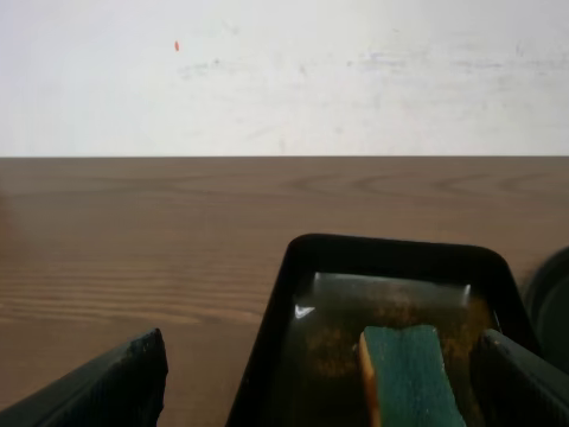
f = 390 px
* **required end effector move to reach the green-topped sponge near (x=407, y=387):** right by 53 millimeters; down by 124 millimeters; forward by 91 millimeters
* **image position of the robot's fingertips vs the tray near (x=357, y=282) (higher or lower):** lower
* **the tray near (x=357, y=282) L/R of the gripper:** right
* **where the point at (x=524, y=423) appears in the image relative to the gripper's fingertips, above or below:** below
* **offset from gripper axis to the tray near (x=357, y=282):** right by 34 millimeters; down by 141 millimeters
